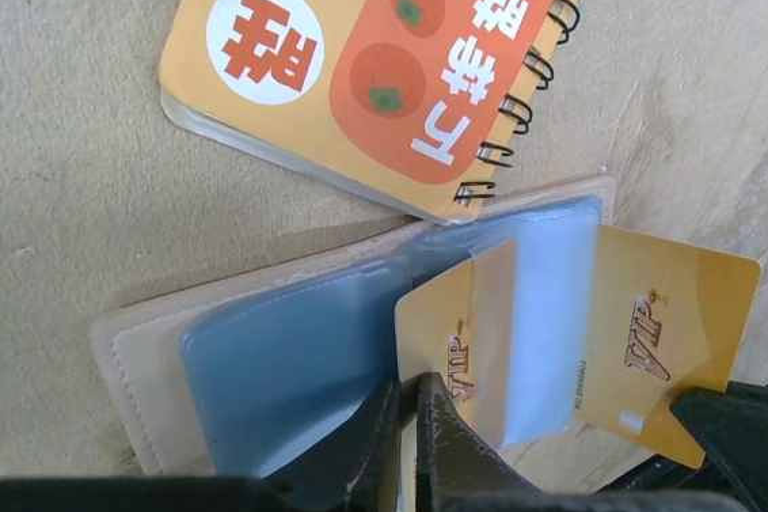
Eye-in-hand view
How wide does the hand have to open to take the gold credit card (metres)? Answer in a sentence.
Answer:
Width-wise, the gold credit card comes in at 0.048 m.
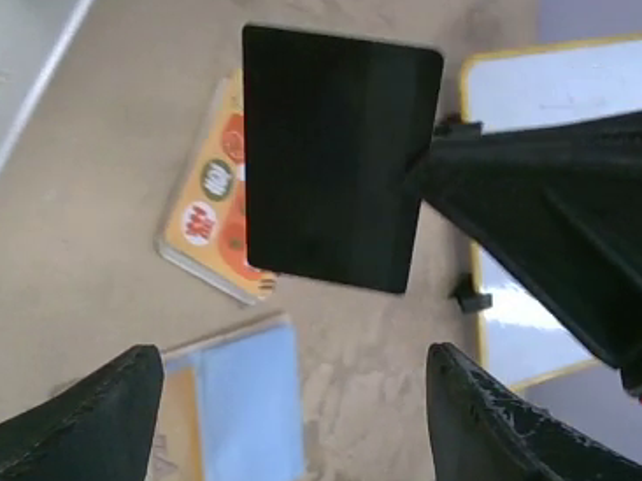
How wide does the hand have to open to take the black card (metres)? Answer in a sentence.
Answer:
Width-wise, the black card comes in at 0.049 m.
